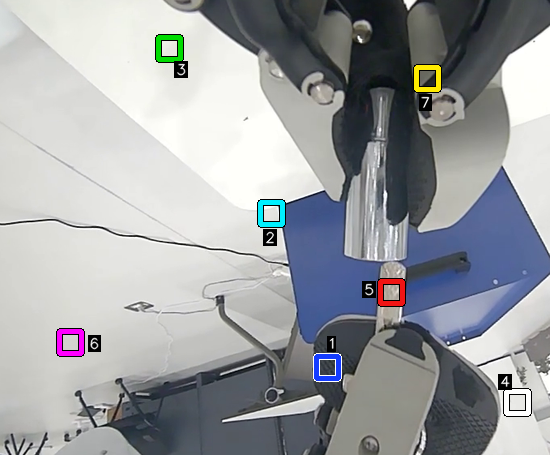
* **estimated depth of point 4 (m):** 5.966
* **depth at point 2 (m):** 1.927
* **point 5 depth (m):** 0.115
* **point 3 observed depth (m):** 0.369
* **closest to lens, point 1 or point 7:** point 7
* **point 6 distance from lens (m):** 3.018
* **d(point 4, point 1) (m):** 7.661
